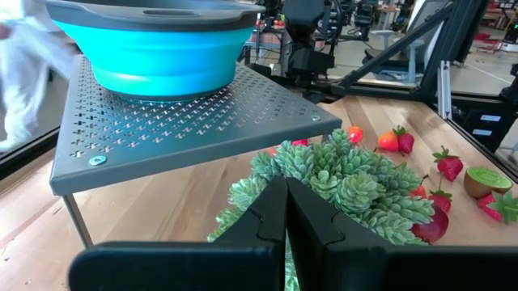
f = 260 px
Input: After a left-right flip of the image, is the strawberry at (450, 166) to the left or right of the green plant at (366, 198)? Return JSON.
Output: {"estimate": "left"}
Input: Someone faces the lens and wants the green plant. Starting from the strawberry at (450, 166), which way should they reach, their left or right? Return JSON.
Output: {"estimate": "right"}
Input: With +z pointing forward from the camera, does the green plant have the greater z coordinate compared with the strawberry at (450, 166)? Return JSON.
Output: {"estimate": "no"}
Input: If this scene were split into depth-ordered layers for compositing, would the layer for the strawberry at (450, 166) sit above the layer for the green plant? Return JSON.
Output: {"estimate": "no"}
